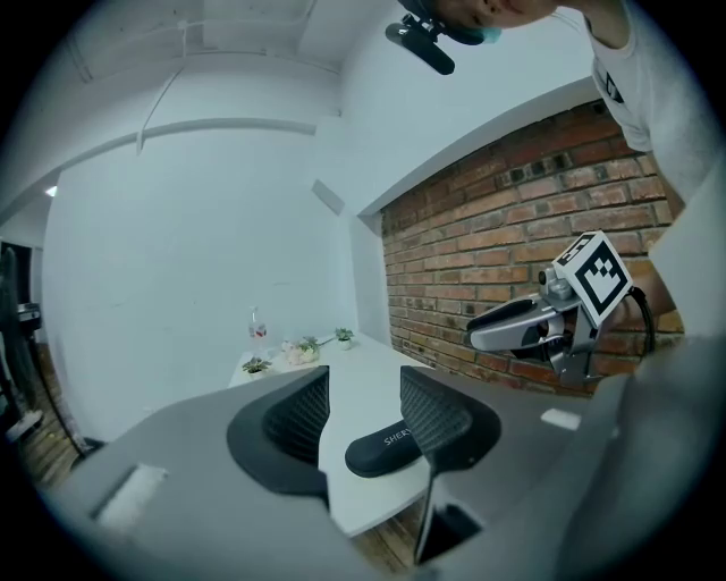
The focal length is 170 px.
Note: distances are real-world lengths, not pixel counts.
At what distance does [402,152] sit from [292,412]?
77.8 cm

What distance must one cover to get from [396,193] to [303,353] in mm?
774

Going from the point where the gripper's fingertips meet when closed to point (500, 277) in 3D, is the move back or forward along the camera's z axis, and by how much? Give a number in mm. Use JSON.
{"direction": "forward", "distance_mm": 344}

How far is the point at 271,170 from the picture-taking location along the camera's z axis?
2.706 ft

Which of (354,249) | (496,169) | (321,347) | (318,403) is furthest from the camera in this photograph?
(354,249)

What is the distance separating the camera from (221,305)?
0.71 metres

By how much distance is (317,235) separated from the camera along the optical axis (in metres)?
0.96

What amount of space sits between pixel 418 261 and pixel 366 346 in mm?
448

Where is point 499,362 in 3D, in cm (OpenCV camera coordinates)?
(44.8, 25.8, 45.8)

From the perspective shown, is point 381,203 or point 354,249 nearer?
point 381,203

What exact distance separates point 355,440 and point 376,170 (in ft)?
3.06

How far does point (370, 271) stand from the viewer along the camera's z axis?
0.97 metres

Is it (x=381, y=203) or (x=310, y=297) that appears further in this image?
(x=310, y=297)

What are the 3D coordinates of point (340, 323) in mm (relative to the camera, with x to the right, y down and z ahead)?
(-152, 232, 1014)

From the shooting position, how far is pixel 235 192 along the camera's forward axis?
73.4 cm

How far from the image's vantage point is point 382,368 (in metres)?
0.52

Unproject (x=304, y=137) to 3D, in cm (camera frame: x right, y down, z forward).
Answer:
(-41.8, -100.9, 91.0)

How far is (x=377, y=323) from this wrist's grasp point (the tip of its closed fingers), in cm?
89.0

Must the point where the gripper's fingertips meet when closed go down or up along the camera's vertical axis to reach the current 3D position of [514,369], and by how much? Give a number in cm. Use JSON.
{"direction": "down", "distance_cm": 21.4}

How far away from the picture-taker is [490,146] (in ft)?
1.29

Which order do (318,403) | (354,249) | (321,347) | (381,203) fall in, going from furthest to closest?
(354,249) > (381,203) > (321,347) > (318,403)

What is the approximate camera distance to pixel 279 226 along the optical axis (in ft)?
2.83

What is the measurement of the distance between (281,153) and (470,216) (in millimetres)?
1113

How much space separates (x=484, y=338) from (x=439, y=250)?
557 millimetres

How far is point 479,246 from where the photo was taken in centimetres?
50.9

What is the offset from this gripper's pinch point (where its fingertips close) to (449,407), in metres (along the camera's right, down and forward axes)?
(0.026, -0.004, -0.054)
